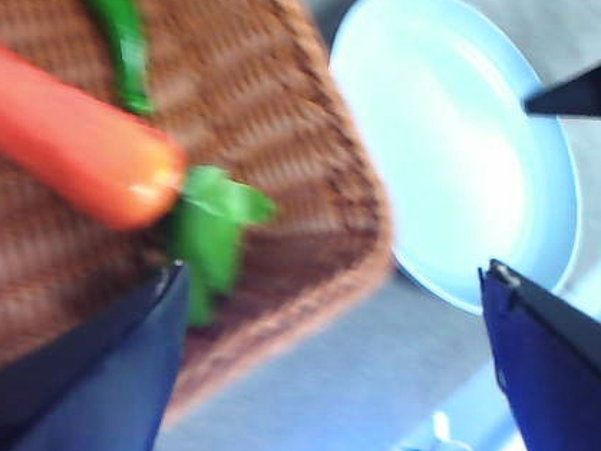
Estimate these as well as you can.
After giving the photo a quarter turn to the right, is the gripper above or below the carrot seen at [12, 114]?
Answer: Below
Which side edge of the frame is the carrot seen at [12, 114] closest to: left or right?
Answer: Left
